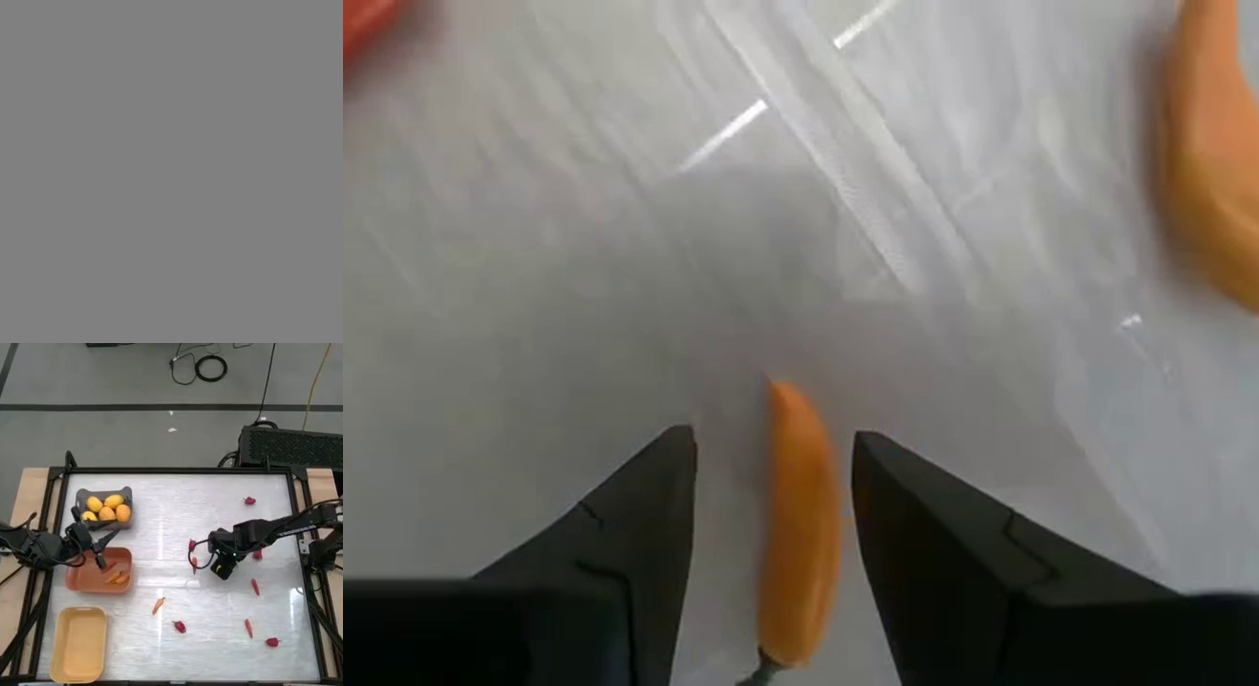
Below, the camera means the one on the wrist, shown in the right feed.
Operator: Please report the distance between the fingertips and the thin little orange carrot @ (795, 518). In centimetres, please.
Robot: About 1.4 centimetres.
